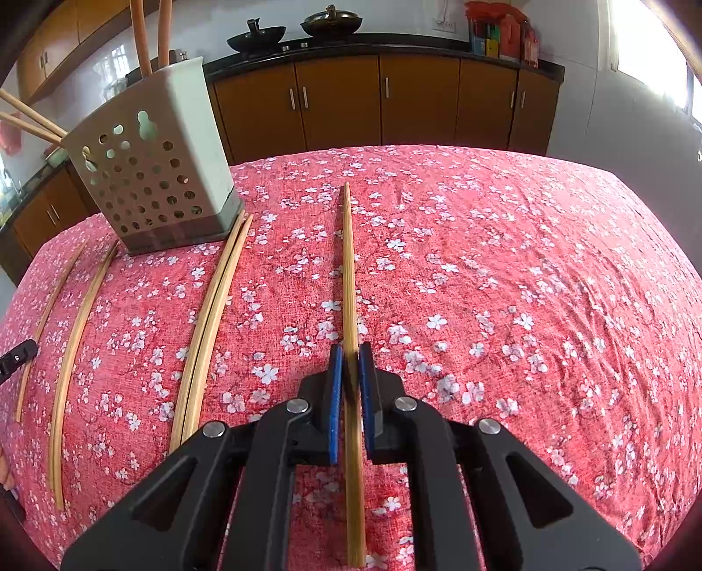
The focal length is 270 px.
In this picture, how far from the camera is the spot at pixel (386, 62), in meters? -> 0.898 meters
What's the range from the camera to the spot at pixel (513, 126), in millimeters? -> 1154 millimeters
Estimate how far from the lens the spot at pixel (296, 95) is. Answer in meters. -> 0.972 meters
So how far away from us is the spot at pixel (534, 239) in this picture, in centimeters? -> 18.0 centimeters
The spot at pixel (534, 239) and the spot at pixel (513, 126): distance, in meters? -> 1.534 meters
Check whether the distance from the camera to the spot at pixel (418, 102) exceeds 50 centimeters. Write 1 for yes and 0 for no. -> 1
